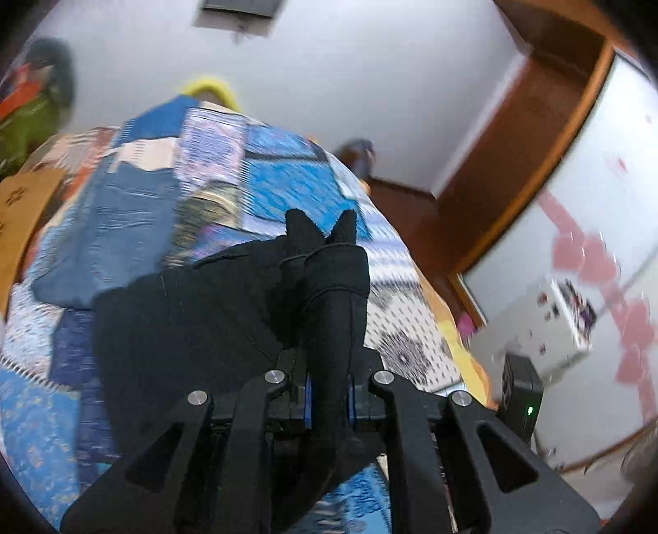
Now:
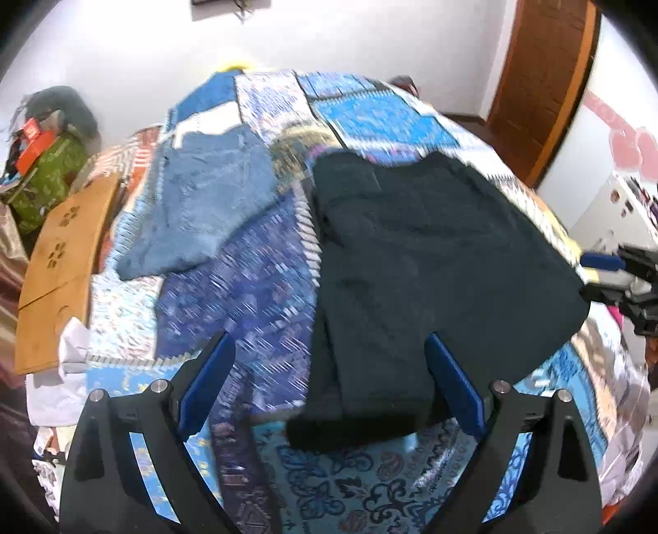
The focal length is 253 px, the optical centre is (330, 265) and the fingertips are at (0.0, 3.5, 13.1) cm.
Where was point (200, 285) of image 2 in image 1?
[87, 331]
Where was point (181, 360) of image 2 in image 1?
[63, 390]
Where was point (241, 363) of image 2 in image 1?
[96, 415]
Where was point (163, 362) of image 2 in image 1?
[53, 385]
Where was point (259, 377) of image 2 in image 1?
[104, 431]
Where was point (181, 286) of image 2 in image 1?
[73, 325]
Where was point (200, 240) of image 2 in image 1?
[96, 287]
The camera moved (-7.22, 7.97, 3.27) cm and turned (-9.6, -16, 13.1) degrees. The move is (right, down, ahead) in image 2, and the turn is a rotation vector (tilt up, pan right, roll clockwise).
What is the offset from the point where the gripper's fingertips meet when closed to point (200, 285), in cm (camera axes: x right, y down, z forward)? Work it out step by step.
Match in image 1: (87, 331)
Lens distortion: too large to triangulate
Depth: about 24.3 cm
Right of the camera: about -13.8 cm
Down from the camera: about 2.1 cm
Offset = (right, down, depth) - fingertips = (-13.8, 2.1, 24.3) - (0.0, 3.5, 13.1) = (-13.8, -1.4, 11.2) cm
If I closed now, would that point be between the fingertips? no
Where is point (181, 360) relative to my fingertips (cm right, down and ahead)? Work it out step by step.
Match in image 1: (63, 390)
Lens distortion: too large to triangulate
Depth: about 20.5 cm
Right of the camera: about -14.7 cm
Down from the camera: about 9.3 cm
Offset = (right, down, depth) - fingertips = (-14.7, 9.3, 20.5) - (0.0, 3.5, 13.1) = (-14.7, 5.8, 7.4) cm
If I closed now, would that point be between the fingertips? no
